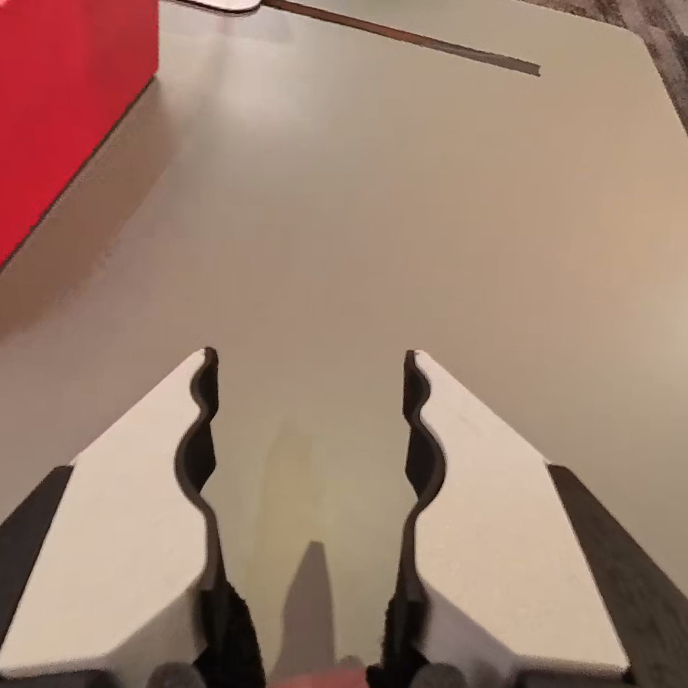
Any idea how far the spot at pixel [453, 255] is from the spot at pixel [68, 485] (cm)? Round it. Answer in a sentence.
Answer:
My estimate is 28 centimetres.
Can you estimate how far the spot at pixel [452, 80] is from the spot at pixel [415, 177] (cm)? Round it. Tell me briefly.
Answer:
16 centimetres
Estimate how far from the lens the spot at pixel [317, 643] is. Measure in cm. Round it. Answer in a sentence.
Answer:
It's 17 centimetres away.
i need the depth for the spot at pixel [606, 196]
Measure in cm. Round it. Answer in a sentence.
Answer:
I'd estimate 41 centimetres.
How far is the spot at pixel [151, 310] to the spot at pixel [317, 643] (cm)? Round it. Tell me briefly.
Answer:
Roughly 17 centimetres in a straight line.
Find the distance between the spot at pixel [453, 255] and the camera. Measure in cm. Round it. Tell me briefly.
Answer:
Depth: 33 centimetres.
